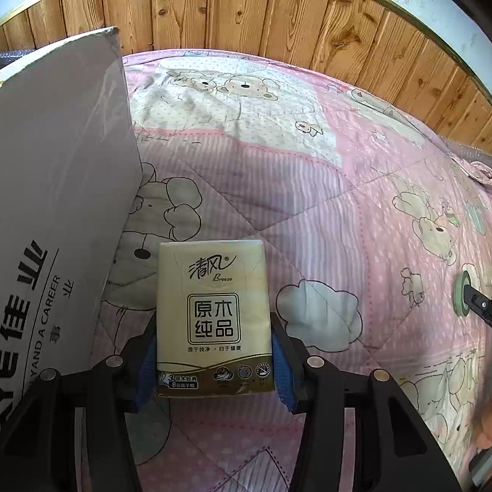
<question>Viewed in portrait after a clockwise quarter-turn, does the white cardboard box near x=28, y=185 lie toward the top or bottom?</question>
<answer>top</answer>
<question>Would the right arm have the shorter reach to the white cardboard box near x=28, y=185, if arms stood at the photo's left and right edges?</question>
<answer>no</answer>
